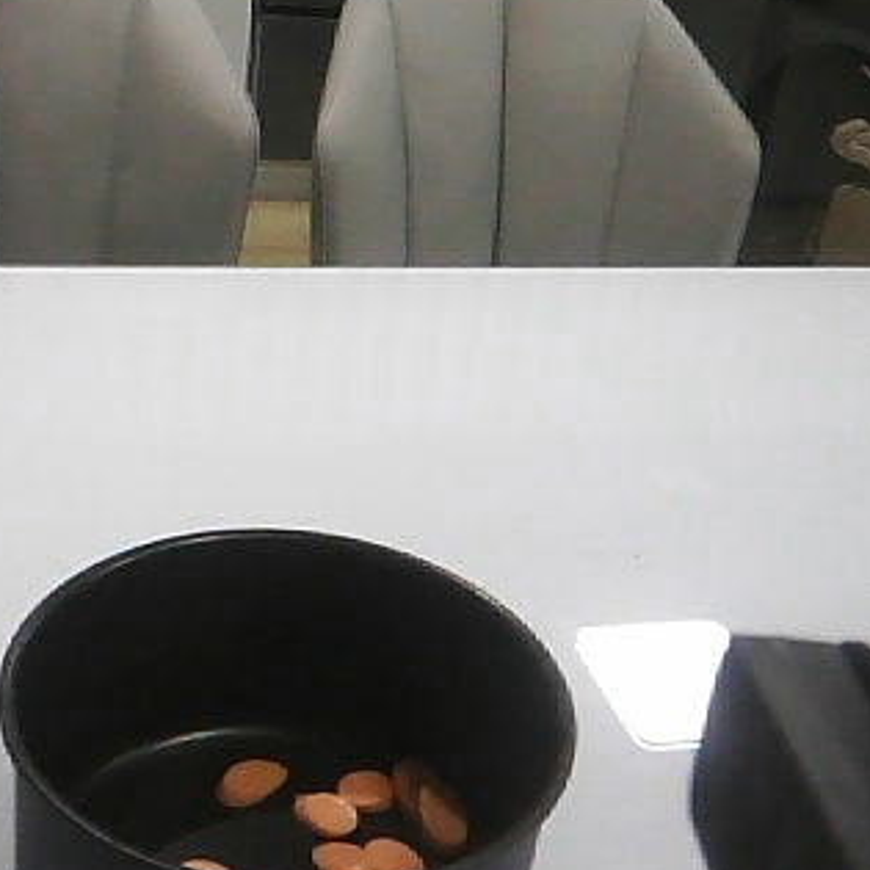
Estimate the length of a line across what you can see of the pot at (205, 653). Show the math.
Real size ≈ 14.3 cm
Edge pixels: (16, 827), (536, 830)
Apparent size = √((536 − 16)² + (830 − 827)²) = 520 px
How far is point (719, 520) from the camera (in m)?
0.689
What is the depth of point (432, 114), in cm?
138.2
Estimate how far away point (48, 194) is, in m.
1.339
